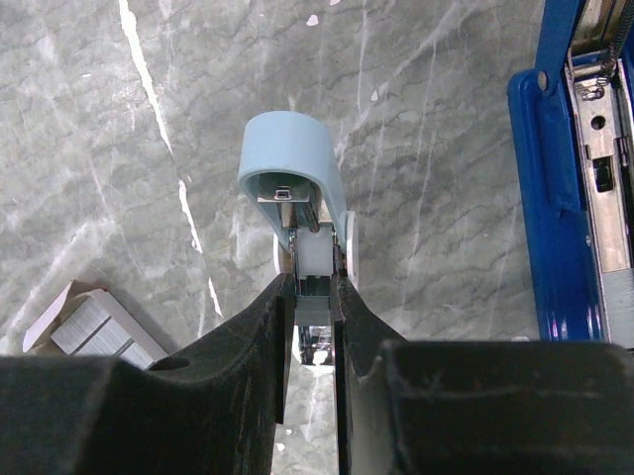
Range to point [280, 301]?
[A] 124 mm [B] 62 mm [C] 31 mm [D] 15 mm
A
I want to know how far point [388, 261] is from the camera.
[A] 43 mm [B] 85 mm [C] 22 mm [D] 168 mm
D
camera distance: point [181, 288] less than point [514, 88]?
[A] Yes [B] No
B
Camera-to-point [385, 233] range?
[A] 305 mm [B] 166 mm
B
